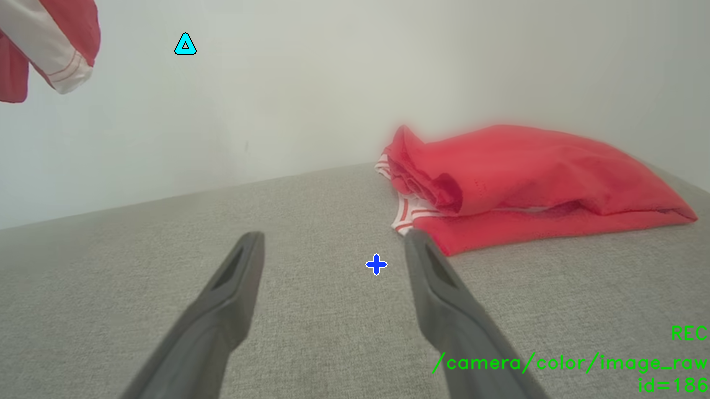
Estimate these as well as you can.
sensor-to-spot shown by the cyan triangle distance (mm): 513
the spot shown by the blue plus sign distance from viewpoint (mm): 249
